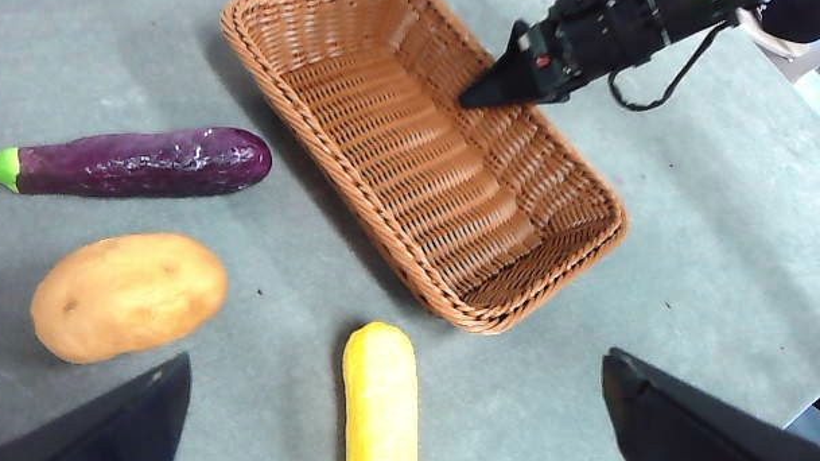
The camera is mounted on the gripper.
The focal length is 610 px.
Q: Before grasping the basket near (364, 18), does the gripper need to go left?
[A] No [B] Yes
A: B
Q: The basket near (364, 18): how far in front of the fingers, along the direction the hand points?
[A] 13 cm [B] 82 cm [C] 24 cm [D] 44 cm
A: D
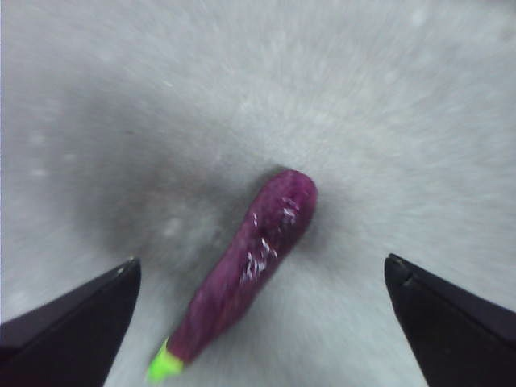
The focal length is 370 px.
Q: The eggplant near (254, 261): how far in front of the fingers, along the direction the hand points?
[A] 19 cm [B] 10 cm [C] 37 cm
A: B
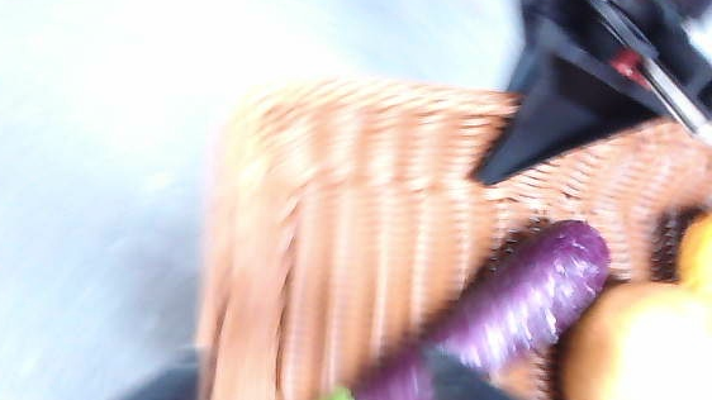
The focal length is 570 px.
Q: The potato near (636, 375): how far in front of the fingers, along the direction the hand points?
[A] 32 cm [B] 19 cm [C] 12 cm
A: C
